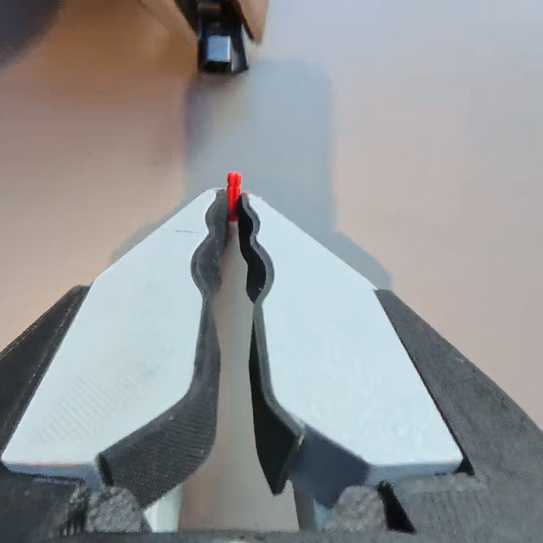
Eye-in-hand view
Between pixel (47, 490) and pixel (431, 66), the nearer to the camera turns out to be pixel (47, 490).
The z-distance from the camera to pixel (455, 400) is 77 mm.
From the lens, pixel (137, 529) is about 57 mm away.
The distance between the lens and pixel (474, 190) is 157 mm.
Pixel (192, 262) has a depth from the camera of 102 mm.
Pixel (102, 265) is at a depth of 159 mm.
